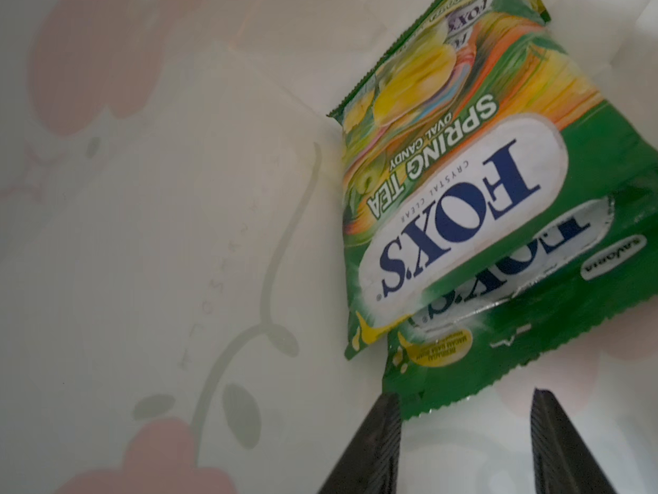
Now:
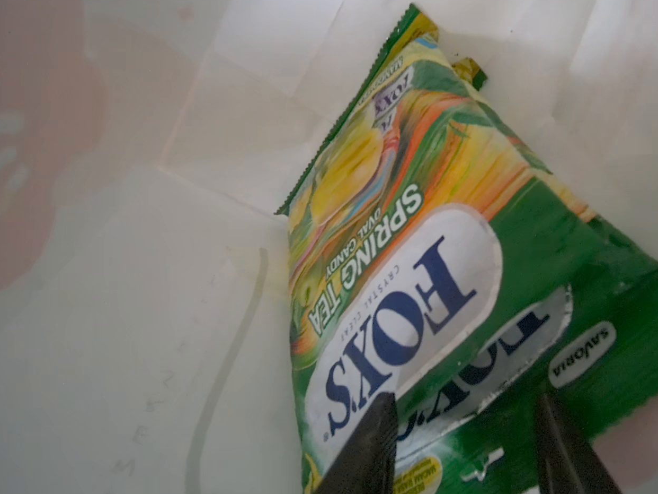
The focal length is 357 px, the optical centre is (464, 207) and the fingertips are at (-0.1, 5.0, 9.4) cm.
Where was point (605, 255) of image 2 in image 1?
[648, 181]
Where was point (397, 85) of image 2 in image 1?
[474, 7]
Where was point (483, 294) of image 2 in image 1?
[546, 190]
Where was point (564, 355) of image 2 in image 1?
[597, 256]
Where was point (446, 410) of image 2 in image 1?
[482, 294]
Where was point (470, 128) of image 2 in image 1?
[549, 52]
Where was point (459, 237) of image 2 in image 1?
[530, 142]
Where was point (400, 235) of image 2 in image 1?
[472, 136]
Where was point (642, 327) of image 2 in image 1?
out of view
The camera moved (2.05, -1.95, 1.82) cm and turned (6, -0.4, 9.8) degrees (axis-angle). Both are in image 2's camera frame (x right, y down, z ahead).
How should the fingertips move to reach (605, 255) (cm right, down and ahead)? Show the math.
Same point in image 1: (648, 181)
Lens distortion: small
Without the rotation = (648, 181) rotated by (-6, 0.4, -9.8) degrees = (646, 187)
Disparity in y = 187 − 255 = -68 px
Pixels from centre = 187 − 207 = -20 px
Depth = (focal length × move down − pixels from centre × move ahead) ÷ disparity = (357 × (-1.95) − (-20) × 1.82) ÷ (-68) = (-696.15 − (-36.4)) ÷ (-68) = -659.75 ÷ (-68) = 9.7 cm
Right of the camera = (x − centre x) × depth ÷ focal length = (605 − 464) × 9.7 ÷ 357 = 3.8 cm
Down from the camera = (y − centre y) × depth ÷ focal length = (255 − 207) × 9.7 ÷ 357 = 1.3 cm
Offset = (right, down, depth) − fingertips = (3.8, 1.3, 9.7) − (-0.1, 5.0, 9.4) = (3.9, -3.7, 0.3) cm
Between the fingers? no
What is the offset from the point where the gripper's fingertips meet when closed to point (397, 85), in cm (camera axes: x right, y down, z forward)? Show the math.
Same point in image 1: (474, 7)
Lens distortion: small
Without the rotation = (474, 7) rotated by (-6, 0.4, -9.8) degrees = (447, 54)
Disparity in x = 447 − 397 = 50 px
Pixels from centre = 447 − 464 = -17 px
Depth = (focal length × move right − pixels from centre × move ahead) ÷ disparity = (357 × 2.05 − (-17) × 1.82) ÷ 50 = (731.85 − (-30.94)) ÷ 50 = 762.79 ÷ 50 = 15.3 cm
Right of the camera ≈ -2.9 cm
Down from the camera ≈ -4.9 cm
Offset = (right, down, depth) − fingertips = (-2.9, -4.9, 15.3) − (-0.1, 5.0, 9.4) = (-2.8, -9.9, 5.9) cm
Between the fingers? no
